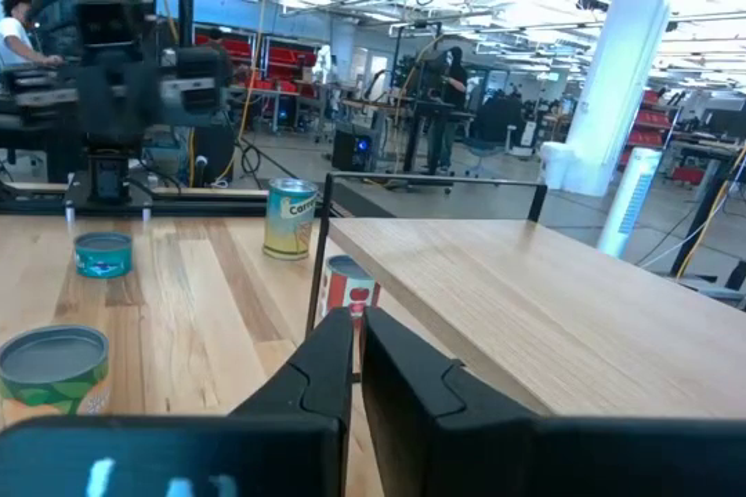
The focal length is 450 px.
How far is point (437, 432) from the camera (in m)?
0.056
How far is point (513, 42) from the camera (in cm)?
398.7
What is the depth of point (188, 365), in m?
0.368
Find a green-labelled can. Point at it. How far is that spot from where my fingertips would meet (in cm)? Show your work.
Where the fingertips would meet: at (354, 325), depth ~ 10.9 cm
Green-labelled can: at (104, 249), depth ~ 51.2 cm
Ahead = object depth - fingertip depth = 51.2 - 10.9 = 40.3 cm
Right of the fingertips ~ -25.0 cm
Down from the fingertips ~ -1.9 cm
Distance = sqrt(ahead**2 + right**2 + down**2) = sqrt(40.3**2 + (-25.0)**2 + (-1.9)**2) = 47.5 cm
